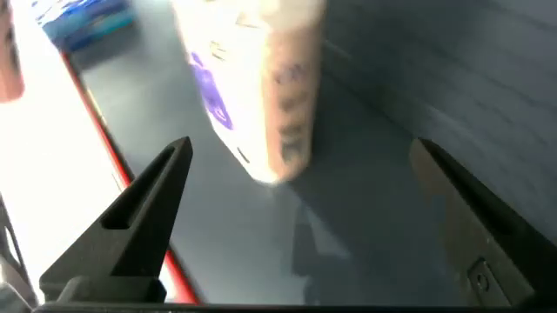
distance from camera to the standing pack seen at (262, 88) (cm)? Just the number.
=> 21.0
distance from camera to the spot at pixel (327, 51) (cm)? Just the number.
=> 39.6
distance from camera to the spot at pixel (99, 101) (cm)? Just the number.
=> 42.6
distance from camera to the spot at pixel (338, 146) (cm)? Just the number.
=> 34.7
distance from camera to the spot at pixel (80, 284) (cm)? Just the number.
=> 6.3
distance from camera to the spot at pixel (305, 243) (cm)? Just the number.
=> 29.0
